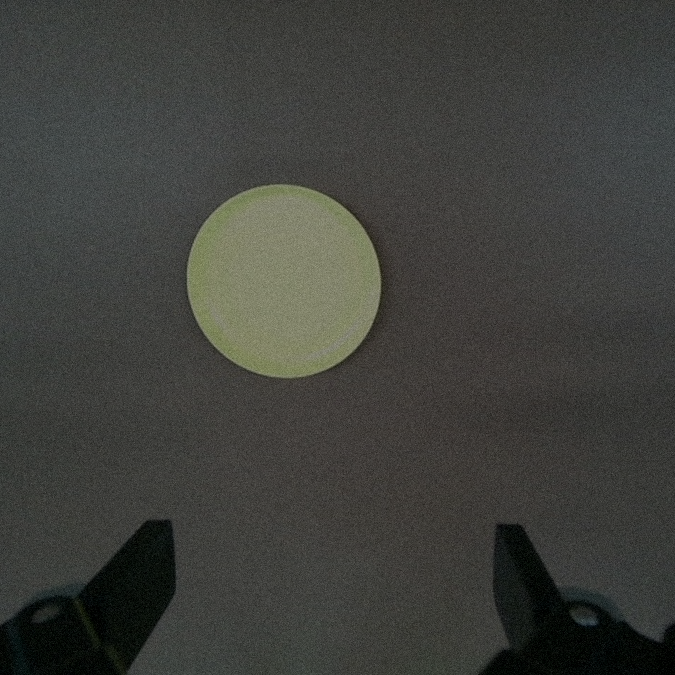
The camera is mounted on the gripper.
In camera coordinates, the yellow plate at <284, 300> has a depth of 531 mm.
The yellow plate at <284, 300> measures 184 mm across.
